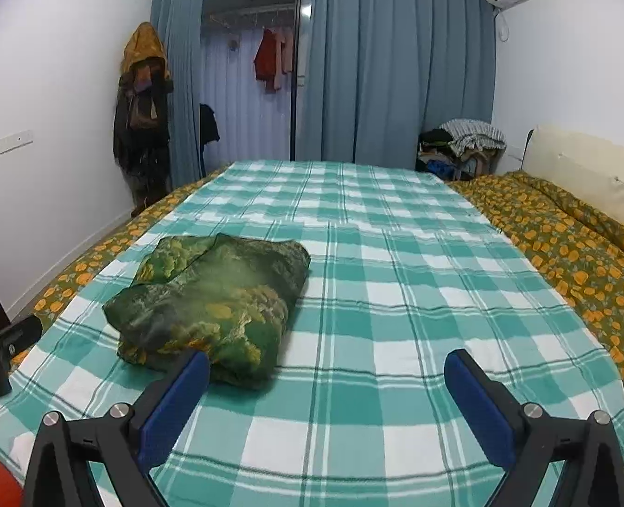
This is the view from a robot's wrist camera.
Is point x=184, y=447 in excess of 100 mm from the lens?
yes
Next: point x=208, y=128 or point x=513, y=434, which is closer to the camera?
point x=513, y=434
Tell me how far into the scene point x=257, y=92 sits, measured from the camera. Roughly is fine.
2904 mm
What's the camera depth reading for point x=385, y=243? Roughly is fine.
767 mm
Compute the depth of point x=90, y=345 in camera coordinates. Roughly is fine.
376 mm
